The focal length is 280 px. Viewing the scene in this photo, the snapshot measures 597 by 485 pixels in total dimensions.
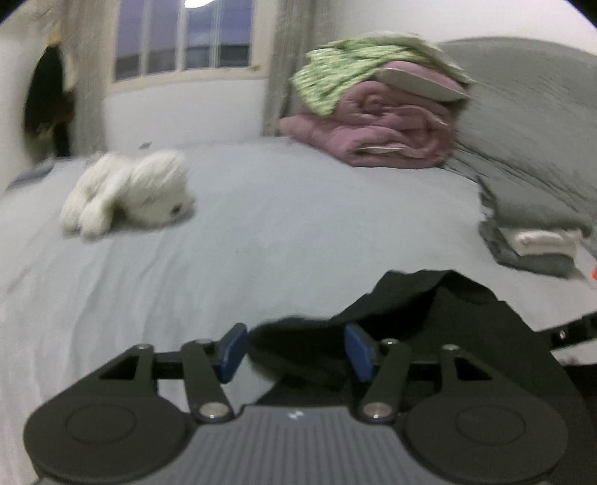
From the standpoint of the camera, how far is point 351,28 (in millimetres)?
1595

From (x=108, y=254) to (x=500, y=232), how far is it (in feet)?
2.005

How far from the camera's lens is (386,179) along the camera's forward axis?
711mm

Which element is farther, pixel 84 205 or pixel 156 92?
pixel 156 92

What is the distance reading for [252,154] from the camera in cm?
89.2

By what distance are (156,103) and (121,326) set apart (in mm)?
2287

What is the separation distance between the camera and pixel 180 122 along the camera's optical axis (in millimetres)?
1932

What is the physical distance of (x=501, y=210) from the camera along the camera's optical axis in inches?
13.25

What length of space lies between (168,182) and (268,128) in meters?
1.886

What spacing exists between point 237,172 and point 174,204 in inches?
12.11

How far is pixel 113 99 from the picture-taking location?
1.626m

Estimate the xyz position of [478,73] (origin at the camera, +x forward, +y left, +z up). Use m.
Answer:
(0.742, -0.729, 0.763)

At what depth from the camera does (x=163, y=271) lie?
0.304 m

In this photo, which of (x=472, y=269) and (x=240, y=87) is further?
(x=240, y=87)

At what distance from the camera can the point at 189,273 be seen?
0.305 m

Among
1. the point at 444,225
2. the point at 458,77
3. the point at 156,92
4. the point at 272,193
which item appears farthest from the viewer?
the point at 156,92

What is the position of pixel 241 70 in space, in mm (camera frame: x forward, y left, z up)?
(1872, 450, 1588)

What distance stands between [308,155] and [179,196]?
2.020 ft

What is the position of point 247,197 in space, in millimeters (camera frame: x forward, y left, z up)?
(521, 94, 126)

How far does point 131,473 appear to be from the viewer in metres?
0.034

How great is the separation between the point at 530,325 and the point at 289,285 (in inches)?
11.75

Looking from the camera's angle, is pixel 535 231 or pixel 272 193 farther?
pixel 272 193

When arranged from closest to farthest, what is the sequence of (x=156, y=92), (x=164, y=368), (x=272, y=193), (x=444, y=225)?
(x=164, y=368) → (x=444, y=225) → (x=272, y=193) → (x=156, y=92)
